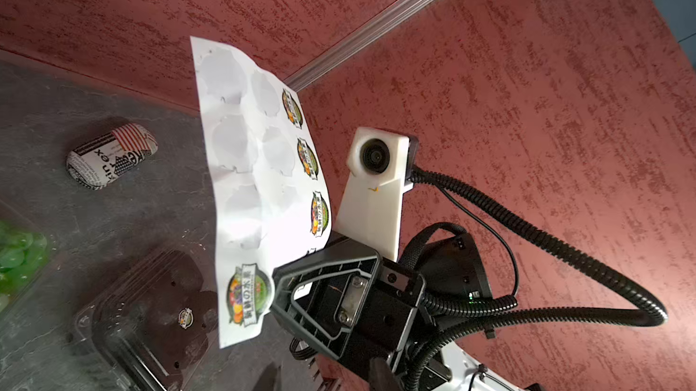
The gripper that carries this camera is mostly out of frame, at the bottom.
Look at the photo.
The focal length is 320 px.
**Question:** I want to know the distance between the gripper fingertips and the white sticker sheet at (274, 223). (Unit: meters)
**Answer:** Close to 0.059 metres.

